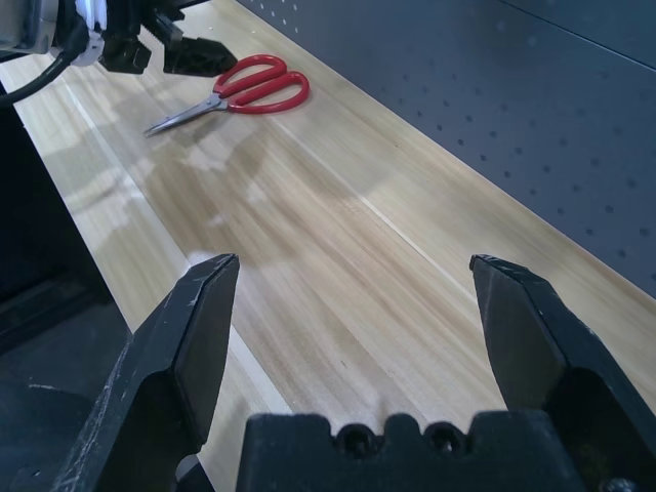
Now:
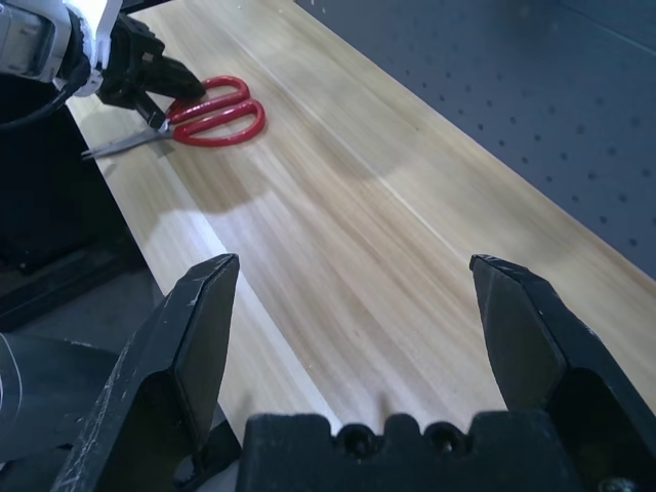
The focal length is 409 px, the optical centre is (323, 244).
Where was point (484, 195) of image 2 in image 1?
[468, 211]
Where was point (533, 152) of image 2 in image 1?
[515, 165]
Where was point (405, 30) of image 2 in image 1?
[380, 47]
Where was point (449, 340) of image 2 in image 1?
[442, 366]
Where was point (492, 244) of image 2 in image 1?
hidden
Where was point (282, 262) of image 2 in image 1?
[260, 289]
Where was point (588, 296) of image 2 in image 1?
[582, 312]
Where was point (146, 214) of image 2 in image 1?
[111, 242]
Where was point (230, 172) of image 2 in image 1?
[202, 195]
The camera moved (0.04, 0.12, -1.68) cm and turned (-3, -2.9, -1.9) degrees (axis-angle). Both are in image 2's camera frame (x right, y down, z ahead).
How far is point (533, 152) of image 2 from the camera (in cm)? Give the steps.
In image 1: (515, 165)
Lens distortion: small
Corrected for the turn = (515, 165) rotated by (3, 2.9, 1.9) degrees = (546, 147)
Parallax in x = 546 - 533 = 13 px
Pixels from centre = 546 - 323 = 223 px
Depth = (focal length * move right - pixels from centre * move ahead) / parallax = (409 * 0.04 - 223 * (-1.68)) / 13 = (16.36 - (-374.64)) / 13 = 391 / 13 = 30.1 cm
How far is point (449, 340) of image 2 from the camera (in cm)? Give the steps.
In image 1: (442, 366)
Lens distortion: small
Corrected for the turn = (442, 366) rotated by (3, 2.9, 1.9) degrees = (459, 349)
Parallax in x = 459 - 449 = 10 px
Pixels from centre = 459 - 323 = 136 px
Depth = (focal length * move right - pixels from centre * move ahead) / parallax = (409 * 0.04 - 136 * (-1.68)) / 10 = (16.36 - (-228.48)) / 10 = 244.84 / 10 = 24.5 cm
